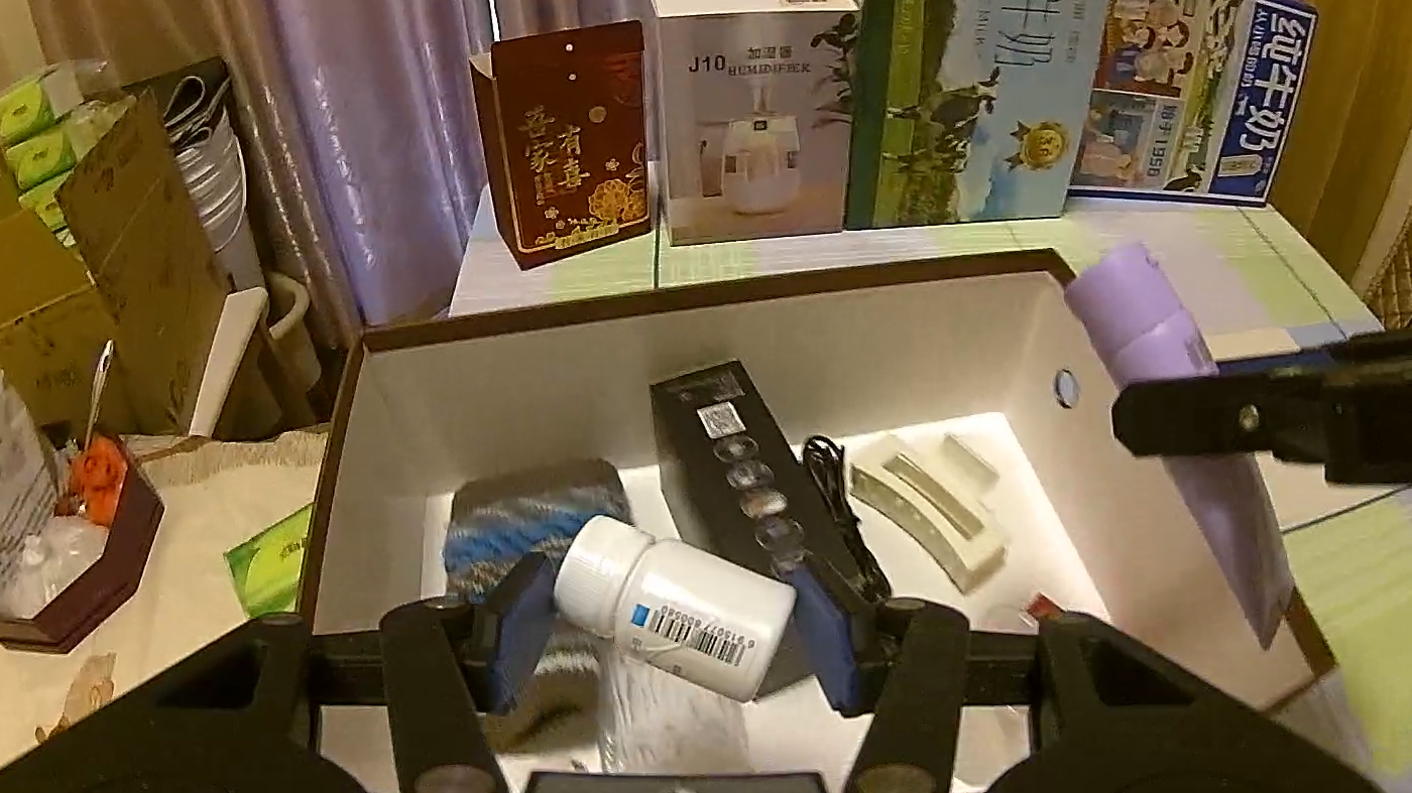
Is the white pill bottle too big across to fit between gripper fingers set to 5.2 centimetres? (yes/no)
no
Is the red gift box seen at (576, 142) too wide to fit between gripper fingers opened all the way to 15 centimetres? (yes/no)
no
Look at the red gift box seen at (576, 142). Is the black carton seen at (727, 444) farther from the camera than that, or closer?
closer
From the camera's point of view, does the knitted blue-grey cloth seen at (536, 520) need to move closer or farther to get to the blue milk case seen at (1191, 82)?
farther
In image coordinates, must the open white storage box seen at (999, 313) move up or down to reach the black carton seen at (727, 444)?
down
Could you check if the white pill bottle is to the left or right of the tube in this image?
left
